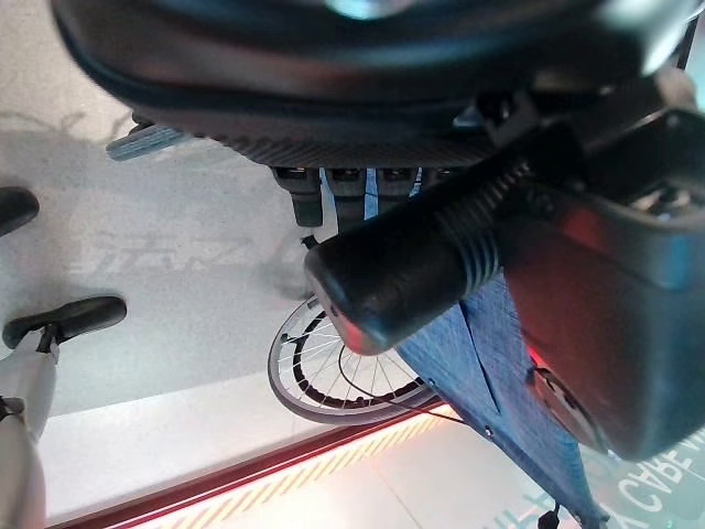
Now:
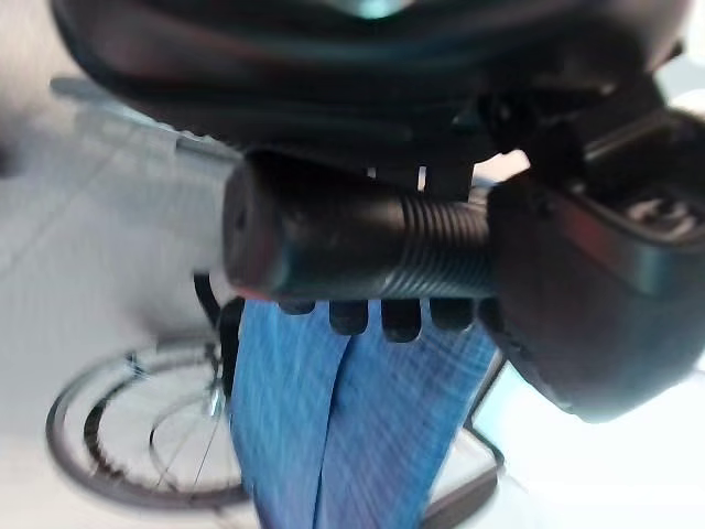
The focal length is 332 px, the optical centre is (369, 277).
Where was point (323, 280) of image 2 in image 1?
on the gripper
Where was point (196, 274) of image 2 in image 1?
[303, 239]
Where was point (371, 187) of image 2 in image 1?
on the gripper
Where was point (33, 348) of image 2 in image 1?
[214, 334]
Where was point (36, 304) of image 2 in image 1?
[204, 300]
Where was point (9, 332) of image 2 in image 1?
[194, 327]
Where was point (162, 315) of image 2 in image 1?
[292, 283]
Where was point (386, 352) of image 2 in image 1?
hidden
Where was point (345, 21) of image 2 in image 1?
on the gripper
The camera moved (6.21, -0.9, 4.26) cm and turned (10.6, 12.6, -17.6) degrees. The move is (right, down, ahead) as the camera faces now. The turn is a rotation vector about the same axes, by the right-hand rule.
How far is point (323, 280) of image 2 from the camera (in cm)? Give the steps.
Same point in image 1: it moves with the camera, so can't triangulate
Estimated depth ≈ 6.7 cm
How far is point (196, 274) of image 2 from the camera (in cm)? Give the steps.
Same point in image 1: (303, 239)
Lens distortion: small
Corrected for the turn = (303, 239) rotated by (-10.6, -12.6, 17.6) degrees = (231, 269)
Disparity in x = 231 − 196 = 35 px
Pixels from centre = 231 − 369 = -138 px
Depth = (focal length × move right − pixels from centre × move ahead) ÷ disparity = (332 × 6.21 − (-138) × 4.26) ÷ 35 = (2061.72 − (-587.88)) ÷ 35 = 2649.6 ÷ 35 = 75.7 cm
